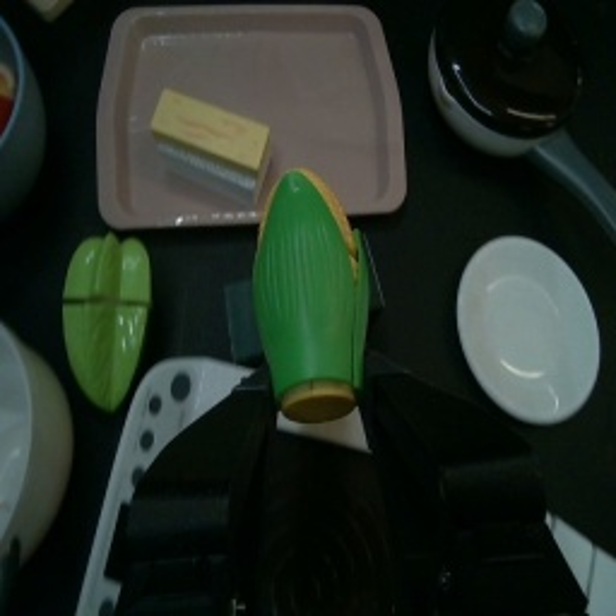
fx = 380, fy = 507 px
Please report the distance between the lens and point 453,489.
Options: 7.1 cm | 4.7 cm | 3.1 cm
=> 7.1 cm
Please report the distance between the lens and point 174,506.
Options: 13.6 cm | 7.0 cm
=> 7.0 cm
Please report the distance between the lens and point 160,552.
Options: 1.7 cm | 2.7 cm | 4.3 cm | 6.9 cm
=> 6.9 cm
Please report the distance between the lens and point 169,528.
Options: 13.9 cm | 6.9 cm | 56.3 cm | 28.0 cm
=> 6.9 cm
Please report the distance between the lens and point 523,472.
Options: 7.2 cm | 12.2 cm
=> 7.2 cm
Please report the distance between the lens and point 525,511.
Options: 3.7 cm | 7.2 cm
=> 7.2 cm
